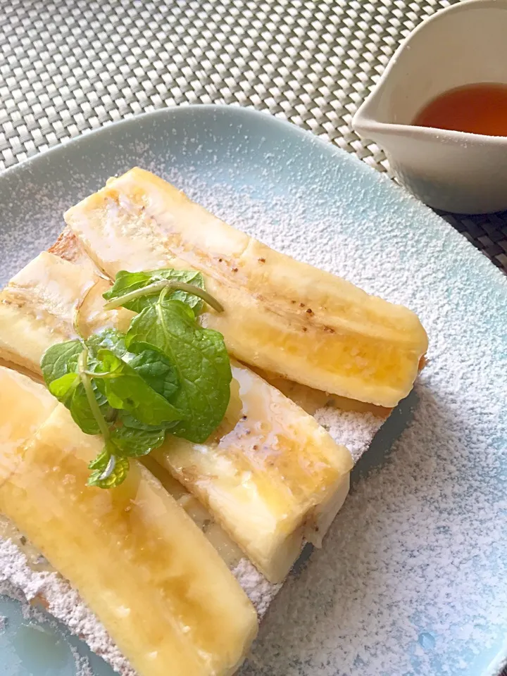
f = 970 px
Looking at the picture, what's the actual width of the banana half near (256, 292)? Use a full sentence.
The breadth of the banana half near (256, 292) is about 0.032 meters.

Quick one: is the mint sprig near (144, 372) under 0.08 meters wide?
Yes

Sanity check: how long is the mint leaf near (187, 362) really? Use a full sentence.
The longest side of the mint leaf near (187, 362) is approximately 0.037 meters.

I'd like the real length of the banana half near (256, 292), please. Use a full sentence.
At full length, the banana half near (256, 292) measures close to 0.111 meters.

